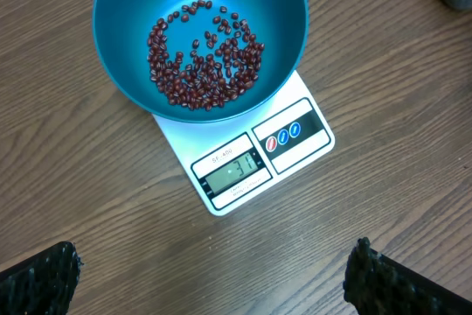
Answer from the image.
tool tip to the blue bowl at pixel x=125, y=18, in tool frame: Left 8.1cm, then up 7.3cm, then forward 20.8cm
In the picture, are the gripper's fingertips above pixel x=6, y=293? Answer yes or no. Yes
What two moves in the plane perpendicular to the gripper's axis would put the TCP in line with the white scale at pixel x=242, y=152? Right 2.6cm, then down 5.1cm
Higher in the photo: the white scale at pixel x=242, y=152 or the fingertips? The white scale at pixel x=242, y=152
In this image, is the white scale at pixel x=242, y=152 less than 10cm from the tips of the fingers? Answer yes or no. No
